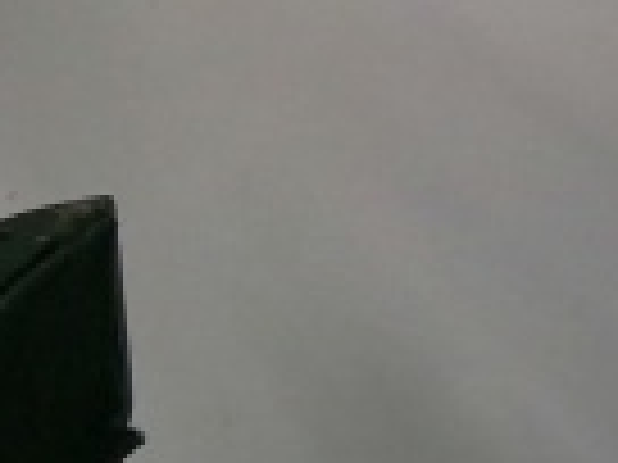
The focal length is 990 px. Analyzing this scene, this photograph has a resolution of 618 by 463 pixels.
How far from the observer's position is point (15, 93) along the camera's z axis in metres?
0.208

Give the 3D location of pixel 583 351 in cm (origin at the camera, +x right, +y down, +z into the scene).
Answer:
(4.1, 1.8, 14.5)

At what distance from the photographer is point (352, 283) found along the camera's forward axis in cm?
16.3

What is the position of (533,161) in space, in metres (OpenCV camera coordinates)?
(0.038, -0.012, 0.164)

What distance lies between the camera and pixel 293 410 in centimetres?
15.5

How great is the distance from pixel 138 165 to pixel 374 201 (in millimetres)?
46

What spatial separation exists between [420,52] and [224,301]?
5.8 cm

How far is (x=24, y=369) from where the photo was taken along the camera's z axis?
0.246ft

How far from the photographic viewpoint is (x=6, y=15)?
221 millimetres

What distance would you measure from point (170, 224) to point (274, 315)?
0.028 m

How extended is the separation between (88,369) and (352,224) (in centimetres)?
9.2

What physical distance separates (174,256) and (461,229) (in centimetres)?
4.9

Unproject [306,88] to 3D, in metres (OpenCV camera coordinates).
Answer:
(0.000, -0.027, 0.187)

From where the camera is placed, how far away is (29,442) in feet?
0.252

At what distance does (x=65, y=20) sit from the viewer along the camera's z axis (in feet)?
0.708

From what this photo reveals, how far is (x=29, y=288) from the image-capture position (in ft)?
0.237

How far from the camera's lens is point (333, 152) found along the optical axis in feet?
0.583

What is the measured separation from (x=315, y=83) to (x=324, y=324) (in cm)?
5.0
